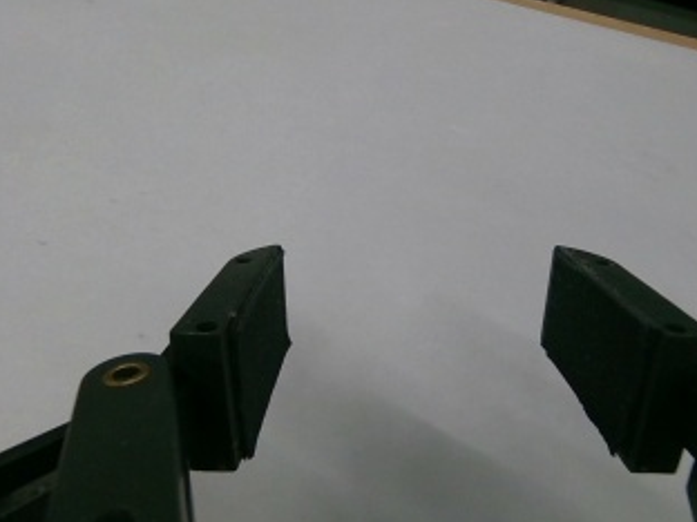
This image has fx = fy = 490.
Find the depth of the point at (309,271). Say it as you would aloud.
Fifteen centimetres.
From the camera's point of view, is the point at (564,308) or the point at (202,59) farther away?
The point at (202,59).
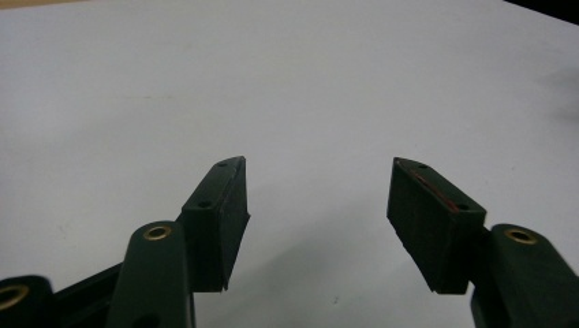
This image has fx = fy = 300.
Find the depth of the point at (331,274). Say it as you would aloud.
Twelve centimetres.
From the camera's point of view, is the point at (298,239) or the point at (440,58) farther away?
The point at (440,58).
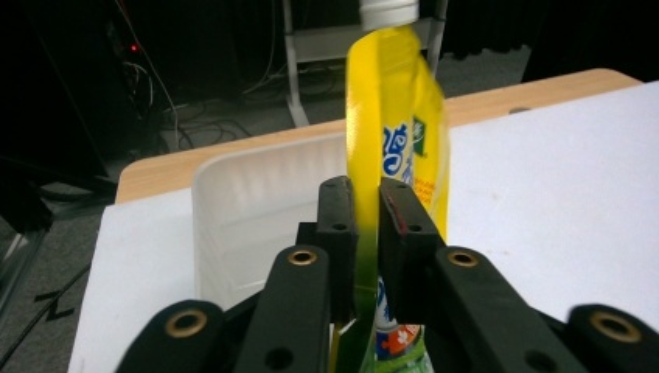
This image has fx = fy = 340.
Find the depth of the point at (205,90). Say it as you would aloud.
One hundred fifty-four centimetres.
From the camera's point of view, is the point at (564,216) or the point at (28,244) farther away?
The point at (28,244).
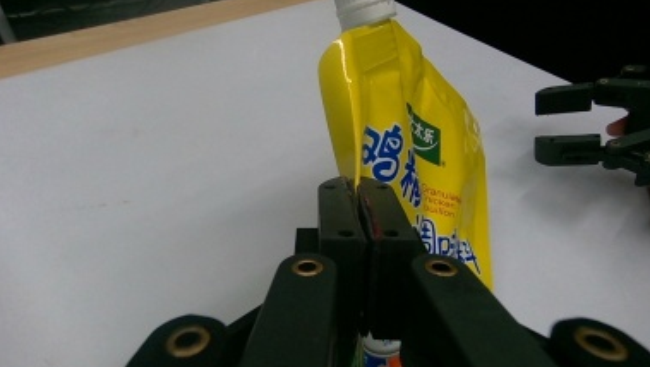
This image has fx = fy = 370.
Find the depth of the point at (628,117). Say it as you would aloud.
Twenty-nine centimetres.
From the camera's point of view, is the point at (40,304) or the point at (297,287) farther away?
The point at (40,304).
